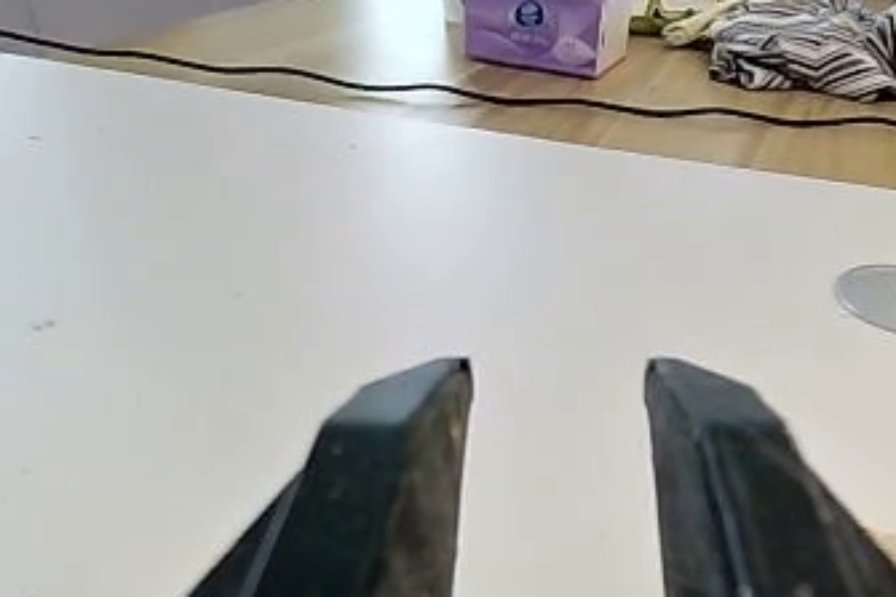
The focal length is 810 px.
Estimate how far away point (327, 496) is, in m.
0.068
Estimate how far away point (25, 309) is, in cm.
30.6
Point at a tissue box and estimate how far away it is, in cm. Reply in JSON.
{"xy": [528, 20], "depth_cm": 66.8}
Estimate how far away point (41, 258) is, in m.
0.338
